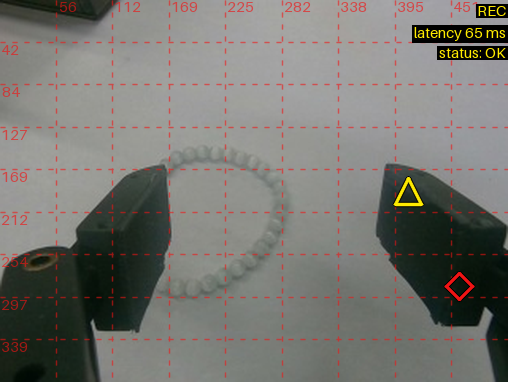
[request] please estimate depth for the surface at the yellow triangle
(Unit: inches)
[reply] About 3.4 in from the camera.
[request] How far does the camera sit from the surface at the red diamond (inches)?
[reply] Approximately 2.9 in.
